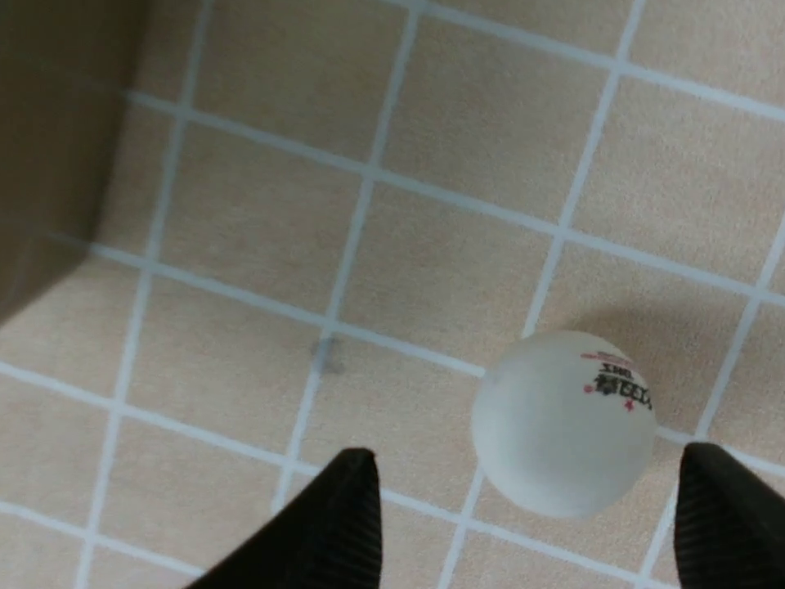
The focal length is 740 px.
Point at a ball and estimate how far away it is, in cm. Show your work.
Position in the image: (562, 403)
Endpoints: (563, 331), (563, 517)
Size in pixels = 517 - 331 = 186 px
Actual size ~ 3.8 cm
Distance from the camera = focal length * actual size / size in pixels = 740 * 3.8 / 186 = 15.1 cm
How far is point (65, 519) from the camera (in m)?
0.205
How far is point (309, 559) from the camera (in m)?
0.084
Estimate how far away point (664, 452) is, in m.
0.184
